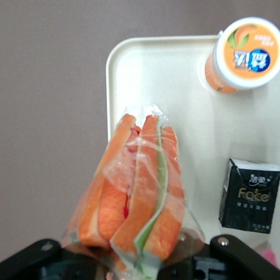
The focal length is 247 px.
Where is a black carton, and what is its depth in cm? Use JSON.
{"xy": [251, 195], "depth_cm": 25.4}
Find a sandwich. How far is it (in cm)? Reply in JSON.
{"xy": [139, 189], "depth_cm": 12.2}
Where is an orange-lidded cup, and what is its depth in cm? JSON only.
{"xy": [246, 54], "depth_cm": 19.2}
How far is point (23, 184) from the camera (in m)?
0.302
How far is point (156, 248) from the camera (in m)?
0.096
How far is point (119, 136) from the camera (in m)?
0.167
